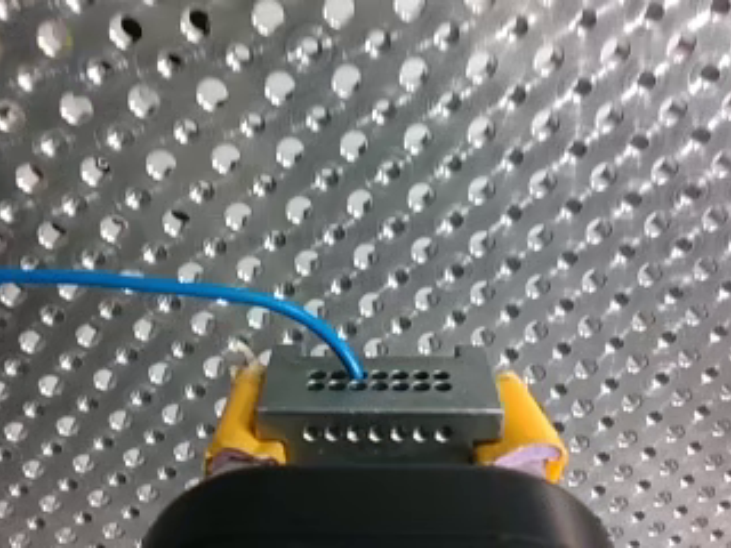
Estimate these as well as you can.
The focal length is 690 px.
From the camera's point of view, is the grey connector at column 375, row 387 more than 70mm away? yes
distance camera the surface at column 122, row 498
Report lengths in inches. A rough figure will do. 11in
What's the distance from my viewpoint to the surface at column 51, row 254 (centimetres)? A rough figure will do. 23cm
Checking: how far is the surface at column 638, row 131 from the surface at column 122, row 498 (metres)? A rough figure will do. 0.24m
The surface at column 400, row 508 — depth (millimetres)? 88mm
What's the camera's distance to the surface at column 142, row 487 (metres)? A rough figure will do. 0.28m
